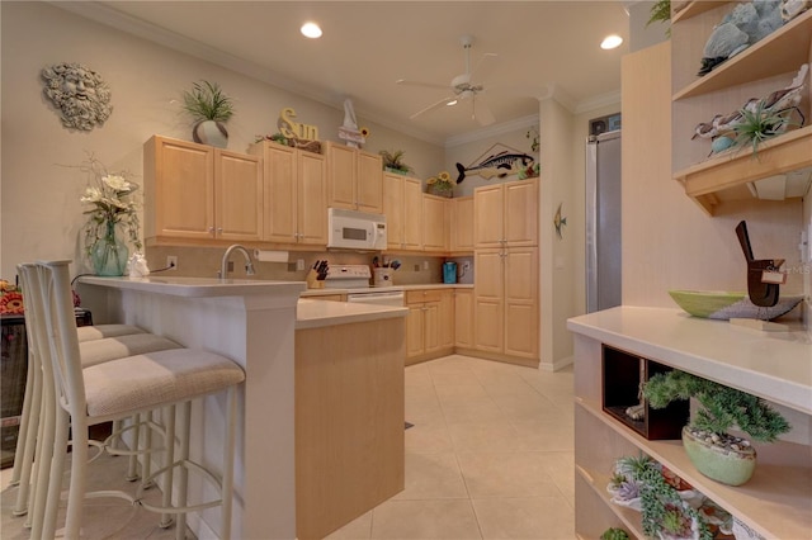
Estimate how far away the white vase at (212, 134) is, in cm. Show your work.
Edge pixels: (192, 134), (228, 134)
Actual span ≈ 29.5 cm
Span in pixels = 228 - 192 = 36 px
Focal length ≈ 370 px
Depth = focal length · actual span / span in pixels = 370 · 29.5 / 36 = 303.2 cm
